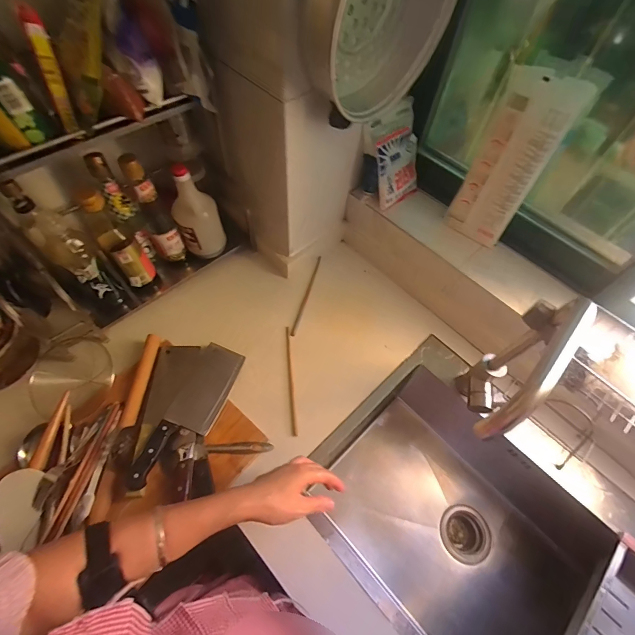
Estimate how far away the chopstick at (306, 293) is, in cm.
79.6
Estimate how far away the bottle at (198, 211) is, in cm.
72.3
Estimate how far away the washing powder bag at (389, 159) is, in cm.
72.4
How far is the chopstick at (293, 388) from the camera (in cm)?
69.5
